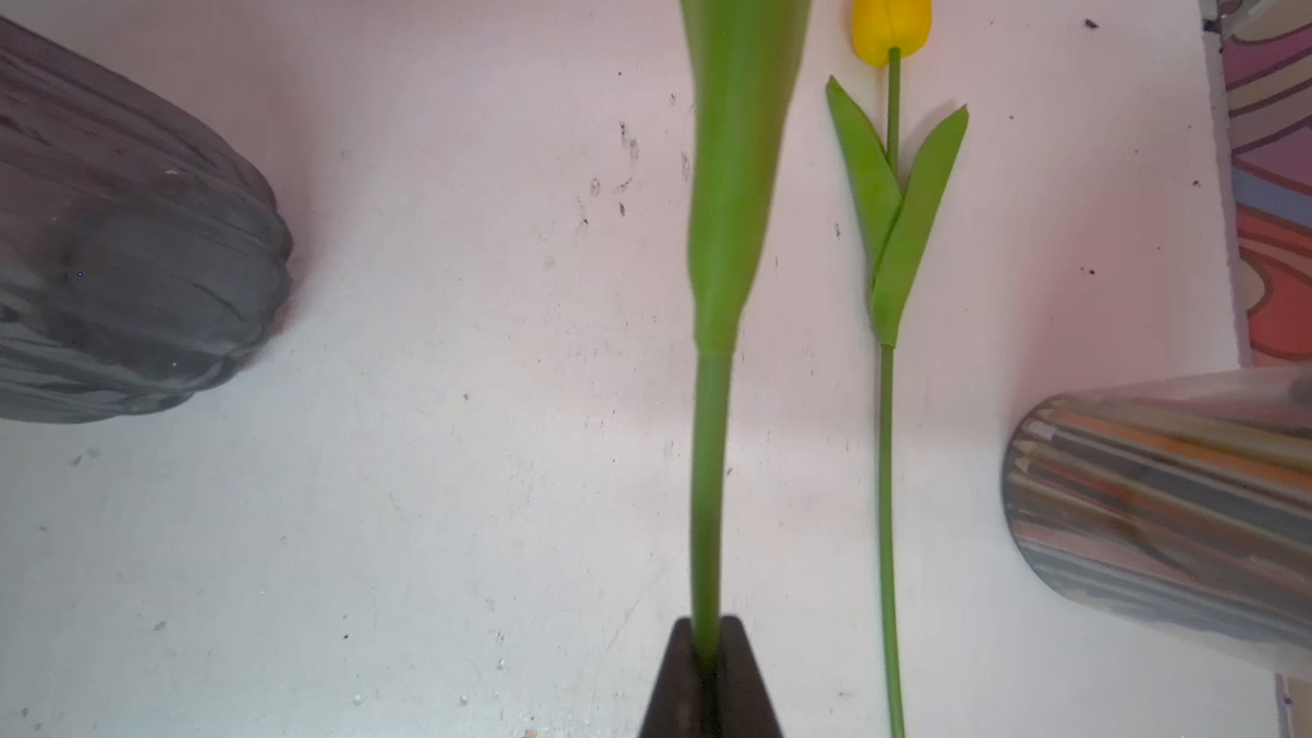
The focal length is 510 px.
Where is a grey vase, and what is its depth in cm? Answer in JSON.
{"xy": [118, 240], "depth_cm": 14.0}
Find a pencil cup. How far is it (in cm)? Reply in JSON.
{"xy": [1261, 517], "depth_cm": 13.2}
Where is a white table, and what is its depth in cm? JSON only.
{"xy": [395, 532], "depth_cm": 19.0}
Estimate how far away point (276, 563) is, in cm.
18.4
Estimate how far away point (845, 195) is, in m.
0.24
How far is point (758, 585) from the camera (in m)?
0.20
